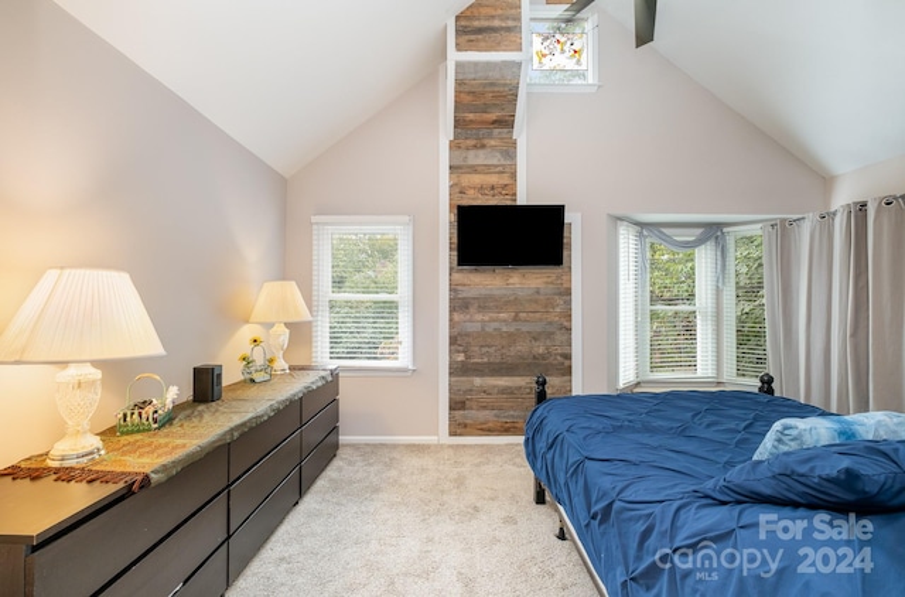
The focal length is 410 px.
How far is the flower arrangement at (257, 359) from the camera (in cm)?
285.0
